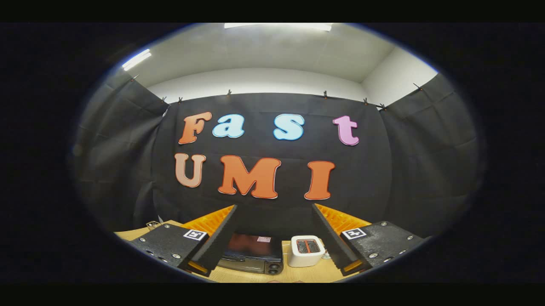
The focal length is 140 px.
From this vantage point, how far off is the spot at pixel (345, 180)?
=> About 79.9 cm.
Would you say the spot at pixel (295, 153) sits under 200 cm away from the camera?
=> Yes.
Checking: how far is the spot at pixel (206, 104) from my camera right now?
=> About 96.9 cm.
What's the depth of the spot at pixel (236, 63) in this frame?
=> About 180.0 cm.
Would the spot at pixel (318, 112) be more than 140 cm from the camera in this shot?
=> No.
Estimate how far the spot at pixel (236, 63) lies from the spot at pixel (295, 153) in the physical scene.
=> About 225.6 cm.
